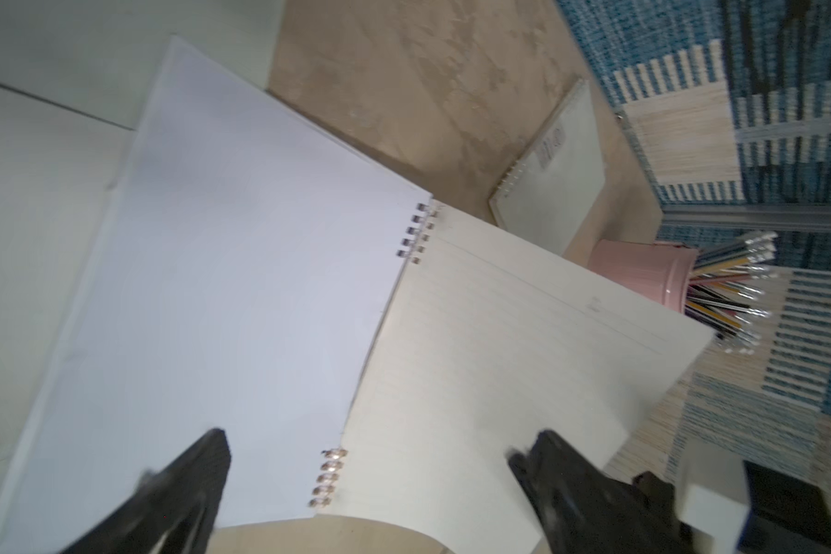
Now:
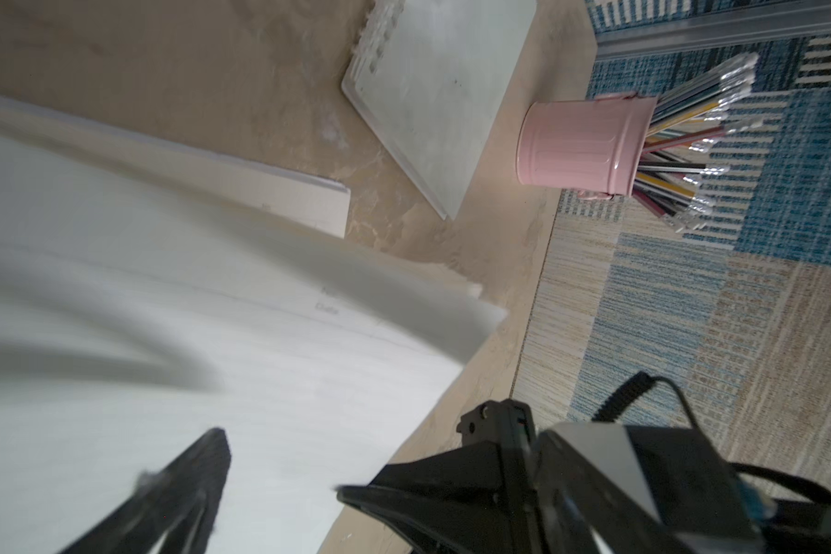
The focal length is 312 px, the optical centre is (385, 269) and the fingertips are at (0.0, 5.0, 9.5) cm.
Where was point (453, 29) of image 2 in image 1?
[550, 186]
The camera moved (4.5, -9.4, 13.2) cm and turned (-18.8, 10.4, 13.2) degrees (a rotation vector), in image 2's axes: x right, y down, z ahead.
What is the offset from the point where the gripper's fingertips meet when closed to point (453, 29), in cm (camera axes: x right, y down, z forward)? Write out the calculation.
In image 1: (550, 186)
Lens distortion: small, but non-square pixels can throw off triangulation
Depth ≈ 20.6 cm
Right of the camera ≈ 4.5 cm
Down from the camera ≈ -14.9 cm
Offset = (right, down, depth) − fingertips = (4.5, -14.9, 20.6) − (0.0, 5.0, 9.5) = (4.5, -19.9, 11.1) cm
Between the fingers? no
